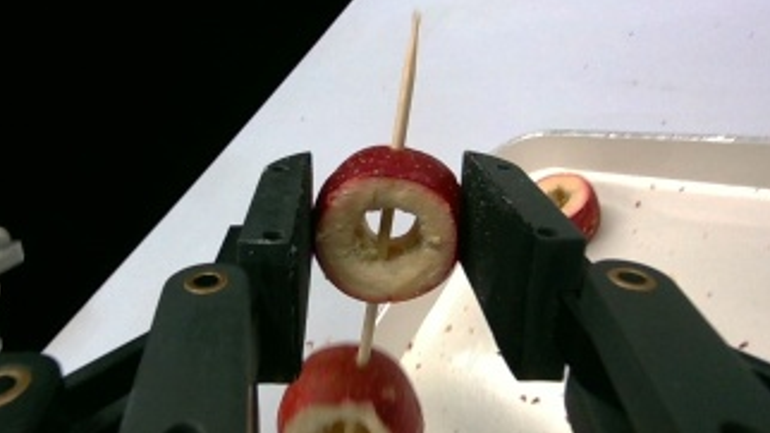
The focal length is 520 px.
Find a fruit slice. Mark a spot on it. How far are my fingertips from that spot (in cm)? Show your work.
Where the fingertips would meet: pixel (384, 192), depth ≈ 11.2 cm
Fruit slice: pixel (398, 180), depth ≈ 8.3 cm
Ahead = object depth − fingertip depth = 8.3 − 11.2 = -2.9 cm
Right of the fingertips ≈ 0.0 cm
Down from the fingertips ≈ -0.4 cm
Distance = √(ahead² + right² + down²) = √((-2.9)² + 0.0² + (-0.4)²) = 2.9 cm
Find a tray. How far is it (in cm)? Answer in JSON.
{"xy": [725, 206], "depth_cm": 17.8}
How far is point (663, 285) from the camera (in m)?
0.066
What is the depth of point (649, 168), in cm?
20.3
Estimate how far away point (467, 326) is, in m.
0.209
